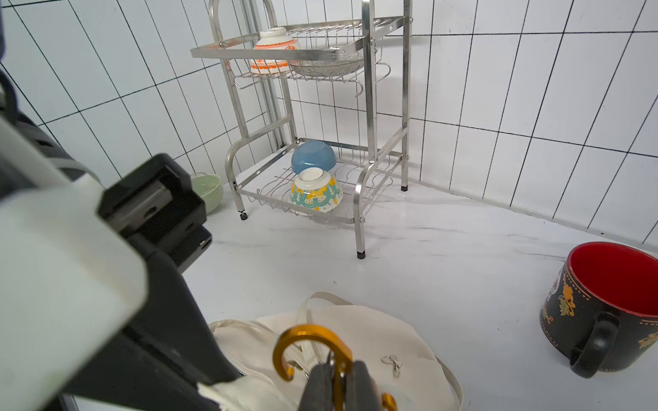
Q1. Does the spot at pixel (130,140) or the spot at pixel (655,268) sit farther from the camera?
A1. The spot at pixel (130,140).

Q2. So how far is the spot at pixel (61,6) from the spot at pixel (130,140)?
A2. 24.2 cm.

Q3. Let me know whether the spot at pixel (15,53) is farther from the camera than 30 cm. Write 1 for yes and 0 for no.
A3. 1

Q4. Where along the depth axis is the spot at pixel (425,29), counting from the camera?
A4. 55.3 cm.

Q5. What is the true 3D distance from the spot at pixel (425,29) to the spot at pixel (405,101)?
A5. 13.1 cm.

